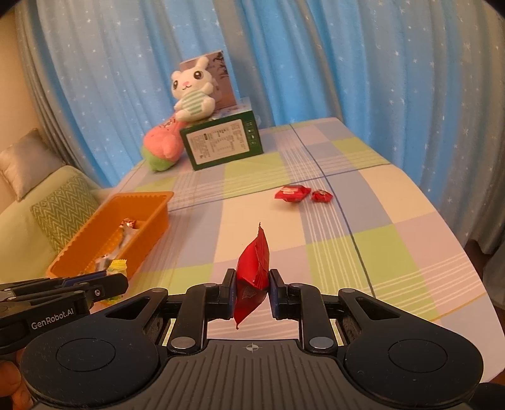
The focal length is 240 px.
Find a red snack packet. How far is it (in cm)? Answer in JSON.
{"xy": [255, 258], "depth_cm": 13.3}
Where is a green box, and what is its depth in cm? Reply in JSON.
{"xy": [228, 136], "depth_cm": 59.6}
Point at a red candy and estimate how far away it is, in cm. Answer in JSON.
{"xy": [319, 195], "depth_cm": 41.0}
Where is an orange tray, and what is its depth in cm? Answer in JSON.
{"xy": [98, 235], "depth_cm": 46.7}
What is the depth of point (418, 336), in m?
0.051
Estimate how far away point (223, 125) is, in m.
0.578
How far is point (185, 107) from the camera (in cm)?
57.3
